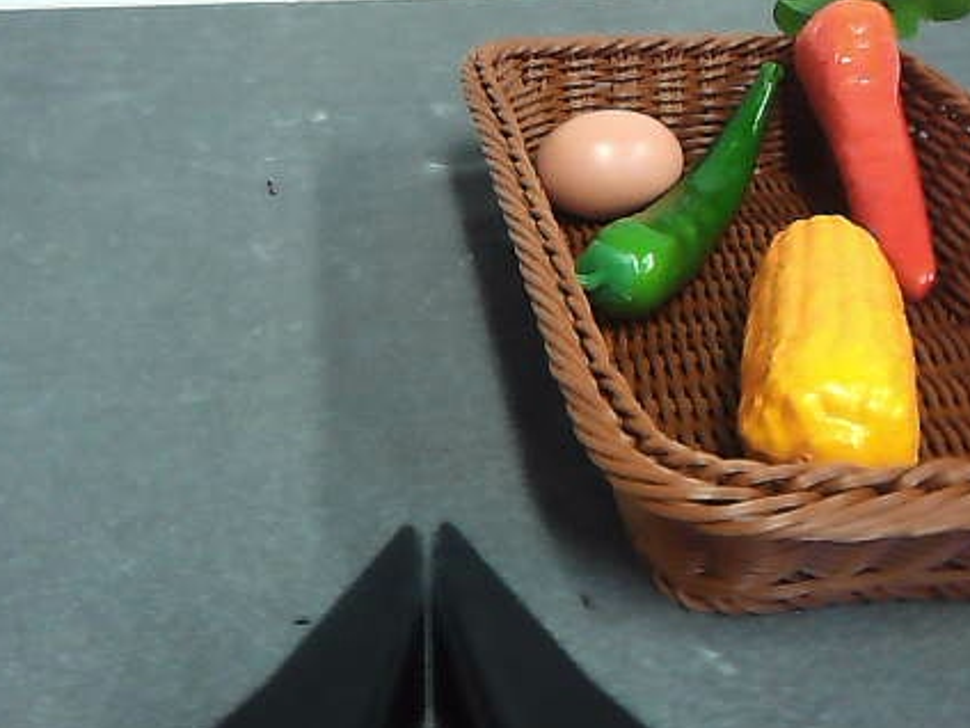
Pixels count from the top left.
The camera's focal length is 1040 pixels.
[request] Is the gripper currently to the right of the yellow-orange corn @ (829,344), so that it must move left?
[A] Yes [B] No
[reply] B
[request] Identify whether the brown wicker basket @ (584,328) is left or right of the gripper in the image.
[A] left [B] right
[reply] B
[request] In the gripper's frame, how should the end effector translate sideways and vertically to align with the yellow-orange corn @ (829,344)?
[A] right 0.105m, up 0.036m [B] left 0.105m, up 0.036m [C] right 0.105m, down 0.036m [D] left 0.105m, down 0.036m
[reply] C
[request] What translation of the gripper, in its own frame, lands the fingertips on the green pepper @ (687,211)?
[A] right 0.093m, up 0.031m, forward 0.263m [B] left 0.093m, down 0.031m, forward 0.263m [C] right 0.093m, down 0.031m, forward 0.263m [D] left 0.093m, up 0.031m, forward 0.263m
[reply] C
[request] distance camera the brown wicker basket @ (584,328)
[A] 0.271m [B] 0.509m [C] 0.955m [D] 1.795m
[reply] A
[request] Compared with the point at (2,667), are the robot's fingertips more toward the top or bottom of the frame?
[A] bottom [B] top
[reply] B
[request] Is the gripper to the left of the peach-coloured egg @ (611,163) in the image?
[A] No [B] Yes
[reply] B
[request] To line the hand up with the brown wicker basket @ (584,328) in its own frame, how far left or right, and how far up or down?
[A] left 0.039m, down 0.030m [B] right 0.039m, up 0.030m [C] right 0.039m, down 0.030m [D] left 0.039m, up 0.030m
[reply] C
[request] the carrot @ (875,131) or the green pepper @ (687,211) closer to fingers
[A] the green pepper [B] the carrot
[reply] A
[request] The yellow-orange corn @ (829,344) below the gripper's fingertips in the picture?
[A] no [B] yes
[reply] A
